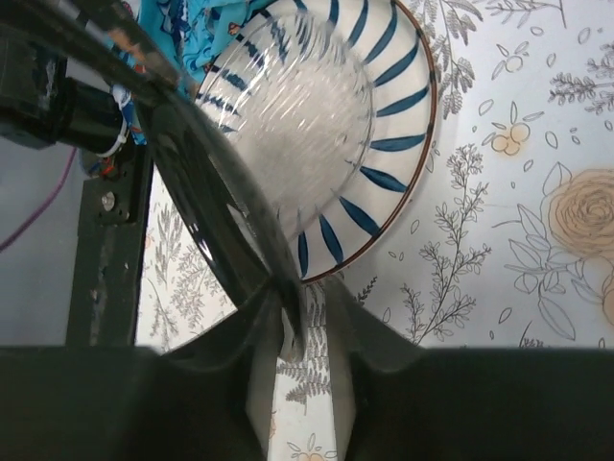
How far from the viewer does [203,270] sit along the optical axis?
29.9 cm

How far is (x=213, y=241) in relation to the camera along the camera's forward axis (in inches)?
5.39

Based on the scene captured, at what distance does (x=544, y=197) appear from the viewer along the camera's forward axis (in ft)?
0.57

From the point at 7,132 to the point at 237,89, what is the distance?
0.631 feet

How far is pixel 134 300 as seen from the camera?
34.8cm

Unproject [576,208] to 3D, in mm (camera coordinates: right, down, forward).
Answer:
(120, -12, 167)

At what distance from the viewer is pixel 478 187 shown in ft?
0.63

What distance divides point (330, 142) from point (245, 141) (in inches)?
2.96

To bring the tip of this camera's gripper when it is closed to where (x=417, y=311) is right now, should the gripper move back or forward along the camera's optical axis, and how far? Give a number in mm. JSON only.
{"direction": "forward", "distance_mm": 51}

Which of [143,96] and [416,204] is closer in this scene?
[143,96]

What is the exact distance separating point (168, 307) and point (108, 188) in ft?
0.53

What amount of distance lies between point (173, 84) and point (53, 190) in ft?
1.48

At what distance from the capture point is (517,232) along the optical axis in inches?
7.04

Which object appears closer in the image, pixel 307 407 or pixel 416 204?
pixel 416 204

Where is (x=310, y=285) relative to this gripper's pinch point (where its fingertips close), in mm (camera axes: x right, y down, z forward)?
(3, 13, 89)

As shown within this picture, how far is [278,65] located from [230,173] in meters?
0.18

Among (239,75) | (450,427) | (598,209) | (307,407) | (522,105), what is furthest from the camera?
(239,75)

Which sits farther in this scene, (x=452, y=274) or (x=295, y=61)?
(x=295, y=61)

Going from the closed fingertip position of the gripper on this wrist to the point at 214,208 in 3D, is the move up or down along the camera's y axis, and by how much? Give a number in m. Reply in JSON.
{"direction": "up", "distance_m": 0.028}

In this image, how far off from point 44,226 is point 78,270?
0.390 feet

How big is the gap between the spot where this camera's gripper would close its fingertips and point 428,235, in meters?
0.09

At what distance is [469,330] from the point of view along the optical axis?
185 millimetres

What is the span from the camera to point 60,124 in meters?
0.33

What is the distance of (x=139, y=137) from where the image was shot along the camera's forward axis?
14.15 inches

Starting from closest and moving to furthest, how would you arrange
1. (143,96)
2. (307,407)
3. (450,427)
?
(450,427) → (143,96) → (307,407)

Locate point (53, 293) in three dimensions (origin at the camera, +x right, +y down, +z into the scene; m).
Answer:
(-0.302, 0.070, 0.443)

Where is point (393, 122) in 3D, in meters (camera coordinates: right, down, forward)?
(0.049, -0.063, 0.213)
